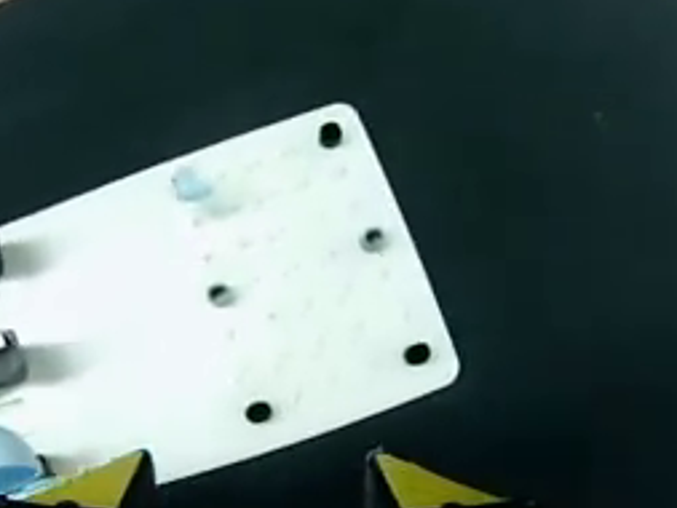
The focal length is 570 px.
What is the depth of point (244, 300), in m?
0.280
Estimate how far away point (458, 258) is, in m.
0.283
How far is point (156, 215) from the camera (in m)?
0.295
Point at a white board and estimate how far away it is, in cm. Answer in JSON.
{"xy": [151, 364], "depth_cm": 27.6}
